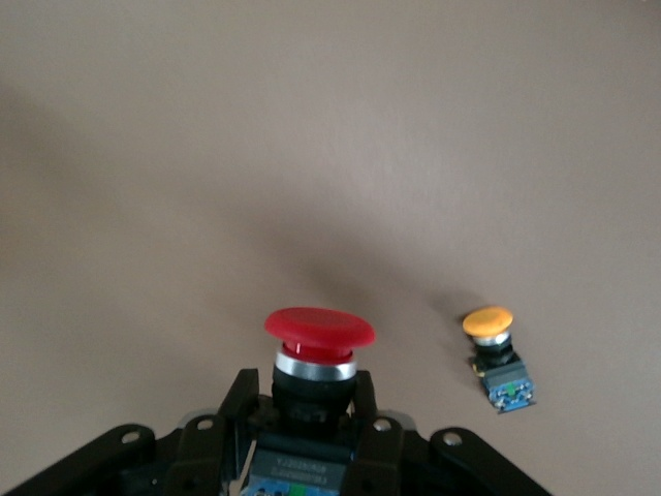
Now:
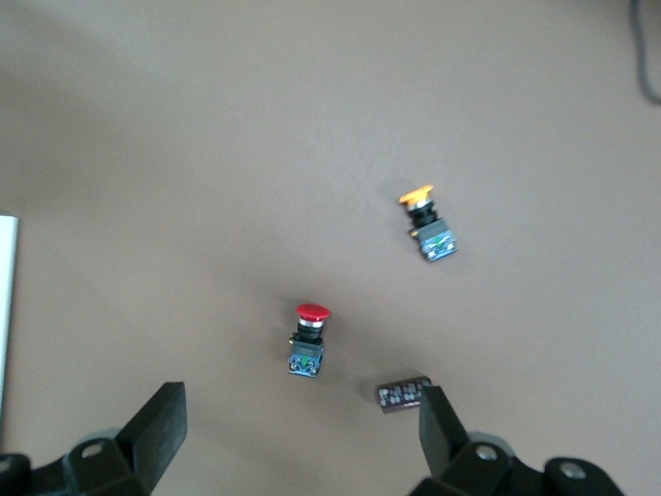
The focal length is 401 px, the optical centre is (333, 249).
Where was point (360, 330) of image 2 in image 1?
hidden
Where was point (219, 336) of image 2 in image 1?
hidden
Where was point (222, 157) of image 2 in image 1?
[226, 237]
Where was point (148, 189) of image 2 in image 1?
[125, 268]
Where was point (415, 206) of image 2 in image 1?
[485, 341]
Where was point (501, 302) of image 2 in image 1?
[578, 459]
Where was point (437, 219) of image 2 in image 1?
[513, 361]
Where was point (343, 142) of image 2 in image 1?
[392, 233]
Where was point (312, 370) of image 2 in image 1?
out of view
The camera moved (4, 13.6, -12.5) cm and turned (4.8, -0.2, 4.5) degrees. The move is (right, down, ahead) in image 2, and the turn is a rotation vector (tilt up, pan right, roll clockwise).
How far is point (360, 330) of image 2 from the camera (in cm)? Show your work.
Same point in image 1: hidden, so can't triangulate
Estimated depth ≈ 47.5 cm
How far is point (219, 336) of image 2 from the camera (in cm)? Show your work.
Same point in image 1: hidden, so can't triangulate
Estimated depth ≈ 48.9 cm
